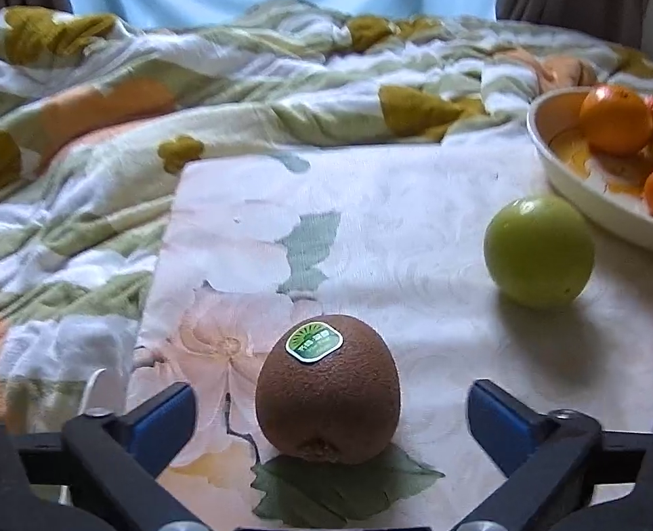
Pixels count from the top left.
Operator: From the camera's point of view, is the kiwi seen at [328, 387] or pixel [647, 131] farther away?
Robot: Pixel [647, 131]
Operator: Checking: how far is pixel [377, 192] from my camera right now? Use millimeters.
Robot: Roughly 310 mm
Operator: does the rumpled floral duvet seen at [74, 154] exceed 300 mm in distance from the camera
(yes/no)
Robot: Yes
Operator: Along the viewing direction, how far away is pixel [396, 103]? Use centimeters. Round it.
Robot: Roughly 71 cm
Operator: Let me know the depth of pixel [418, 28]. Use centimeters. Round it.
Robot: Roughly 106 cm
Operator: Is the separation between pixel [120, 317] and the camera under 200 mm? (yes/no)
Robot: No
